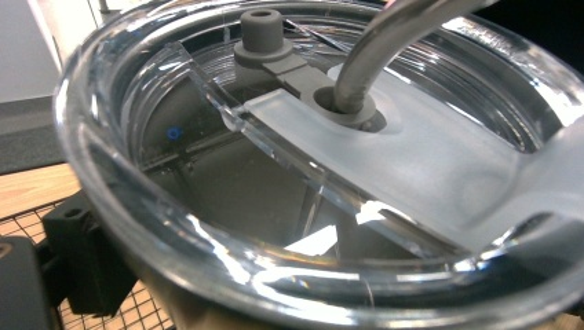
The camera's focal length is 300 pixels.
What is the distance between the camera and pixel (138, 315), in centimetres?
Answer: 25.5 centimetres
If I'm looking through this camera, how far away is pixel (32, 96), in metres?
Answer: 1.359 metres
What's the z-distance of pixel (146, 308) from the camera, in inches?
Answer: 10.2 inches
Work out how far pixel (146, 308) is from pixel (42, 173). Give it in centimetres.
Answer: 22.8 centimetres
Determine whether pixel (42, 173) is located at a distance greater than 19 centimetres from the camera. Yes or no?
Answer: yes
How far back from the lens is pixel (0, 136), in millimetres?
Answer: 1197 millimetres
